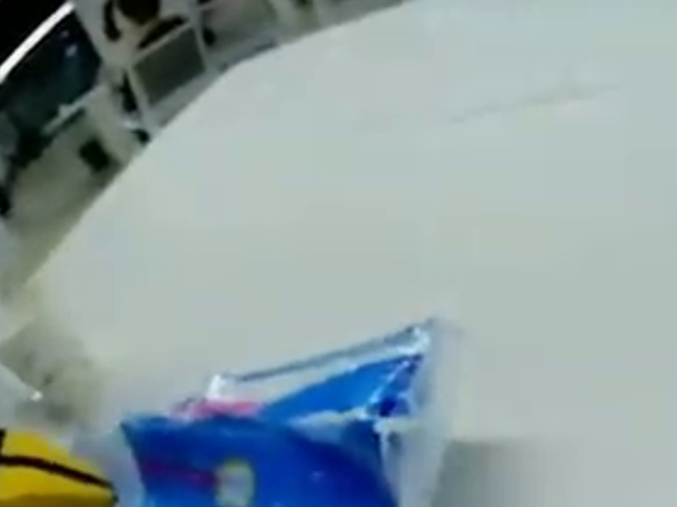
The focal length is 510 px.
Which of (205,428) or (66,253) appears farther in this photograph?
(66,253)

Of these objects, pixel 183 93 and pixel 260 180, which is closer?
pixel 260 180

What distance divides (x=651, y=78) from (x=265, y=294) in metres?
0.347

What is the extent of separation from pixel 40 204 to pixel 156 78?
252.6 centimetres

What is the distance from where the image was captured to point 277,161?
51.6 centimetres

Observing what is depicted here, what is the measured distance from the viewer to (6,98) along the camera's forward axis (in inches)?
146.36

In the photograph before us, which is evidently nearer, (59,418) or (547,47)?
(59,418)

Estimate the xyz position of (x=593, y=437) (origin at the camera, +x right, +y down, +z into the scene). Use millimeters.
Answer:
(96, 69, 169)

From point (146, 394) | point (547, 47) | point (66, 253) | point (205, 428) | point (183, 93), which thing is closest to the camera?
point (205, 428)

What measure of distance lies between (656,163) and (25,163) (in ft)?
15.722

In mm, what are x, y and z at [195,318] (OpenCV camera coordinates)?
(-103, 45, 359)

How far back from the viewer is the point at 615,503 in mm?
146

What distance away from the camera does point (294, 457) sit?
0.491 feet

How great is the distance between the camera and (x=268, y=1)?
9.422 ft

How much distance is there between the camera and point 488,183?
32.7 cm

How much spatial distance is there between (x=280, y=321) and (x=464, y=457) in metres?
0.154

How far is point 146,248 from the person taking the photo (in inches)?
20.06

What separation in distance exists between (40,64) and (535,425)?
15.731 ft

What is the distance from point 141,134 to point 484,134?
7.746 ft

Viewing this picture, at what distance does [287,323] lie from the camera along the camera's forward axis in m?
0.306

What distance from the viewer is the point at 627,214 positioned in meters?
0.250

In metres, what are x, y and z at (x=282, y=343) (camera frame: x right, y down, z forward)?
(-0.033, 0.051, 0.295)

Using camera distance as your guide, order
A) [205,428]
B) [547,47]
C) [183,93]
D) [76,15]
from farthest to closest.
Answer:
[76,15] → [183,93] → [547,47] → [205,428]
